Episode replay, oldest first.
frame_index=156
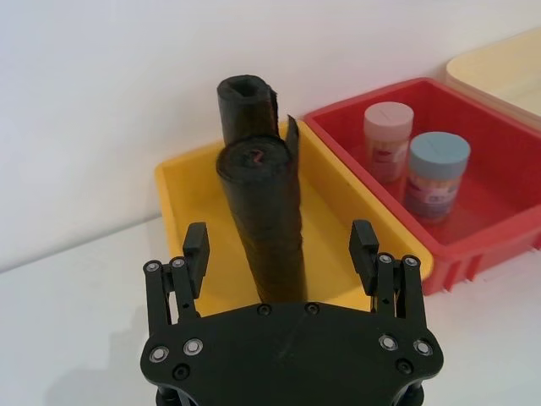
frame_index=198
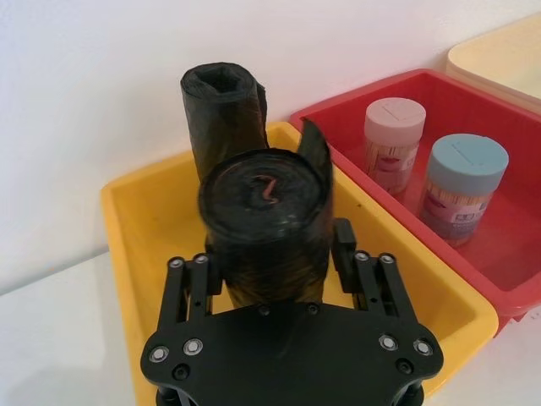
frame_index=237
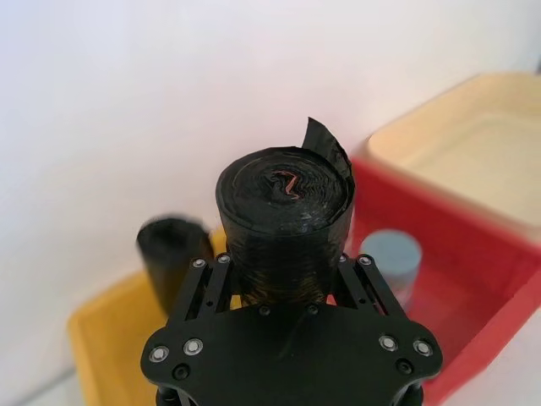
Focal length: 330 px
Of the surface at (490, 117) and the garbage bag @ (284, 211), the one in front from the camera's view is the garbage bag @ (284, 211).
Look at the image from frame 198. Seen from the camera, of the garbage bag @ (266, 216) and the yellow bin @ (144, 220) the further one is the yellow bin.
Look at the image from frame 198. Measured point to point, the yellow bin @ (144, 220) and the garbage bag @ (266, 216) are 196 mm apart.
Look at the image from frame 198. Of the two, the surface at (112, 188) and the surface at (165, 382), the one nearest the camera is the surface at (165, 382).
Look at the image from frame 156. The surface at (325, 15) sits 347 mm from the camera.
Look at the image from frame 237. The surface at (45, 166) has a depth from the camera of 231 mm.
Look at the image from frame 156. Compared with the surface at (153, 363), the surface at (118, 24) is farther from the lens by 173 mm.
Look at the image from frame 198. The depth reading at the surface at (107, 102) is 242 mm.
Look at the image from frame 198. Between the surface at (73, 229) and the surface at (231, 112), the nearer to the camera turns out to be the surface at (231, 112).
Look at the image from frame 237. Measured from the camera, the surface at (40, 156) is 227 mm away.
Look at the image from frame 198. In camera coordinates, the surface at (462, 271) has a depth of 189 mm.
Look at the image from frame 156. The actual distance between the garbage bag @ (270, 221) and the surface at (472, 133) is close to 307 mm.
